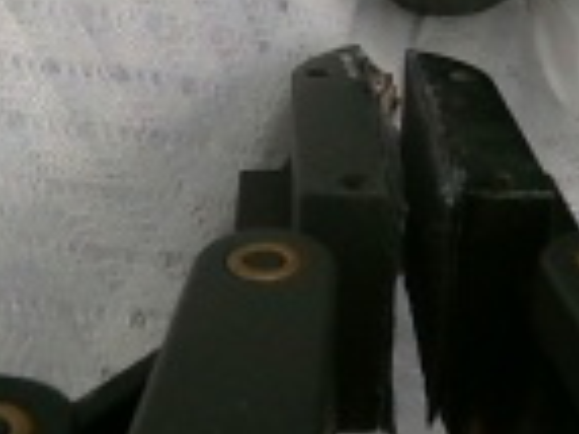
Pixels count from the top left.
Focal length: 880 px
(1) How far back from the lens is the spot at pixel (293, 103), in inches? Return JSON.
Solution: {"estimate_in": 3.5}
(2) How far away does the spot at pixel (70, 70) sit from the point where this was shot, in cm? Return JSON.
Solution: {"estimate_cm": 9.8}
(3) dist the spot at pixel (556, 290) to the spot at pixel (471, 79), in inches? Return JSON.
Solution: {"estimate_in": 1.3}
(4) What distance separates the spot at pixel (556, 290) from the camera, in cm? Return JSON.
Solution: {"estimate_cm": 6.9}
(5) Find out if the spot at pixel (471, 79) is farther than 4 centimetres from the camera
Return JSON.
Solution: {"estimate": true}
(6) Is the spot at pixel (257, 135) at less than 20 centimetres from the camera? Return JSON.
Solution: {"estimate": true}
